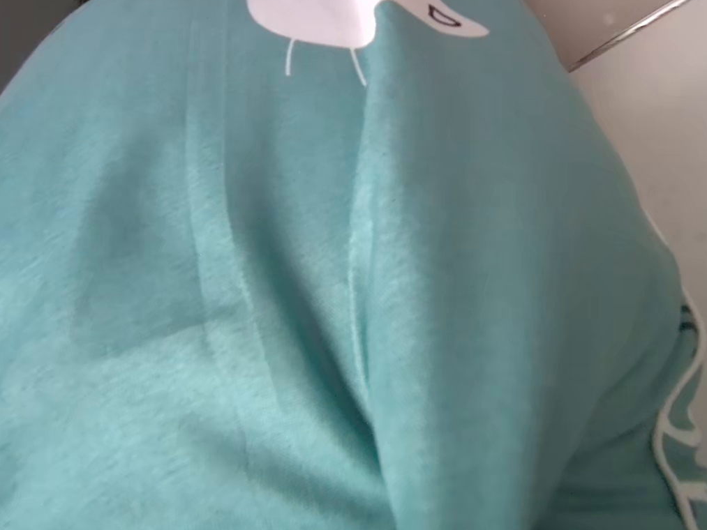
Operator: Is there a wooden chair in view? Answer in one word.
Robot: No
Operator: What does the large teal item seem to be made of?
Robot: Soft woven or knit fabric
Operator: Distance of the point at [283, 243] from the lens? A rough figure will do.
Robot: 4 inches
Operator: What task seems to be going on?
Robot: Handling or folding cloth
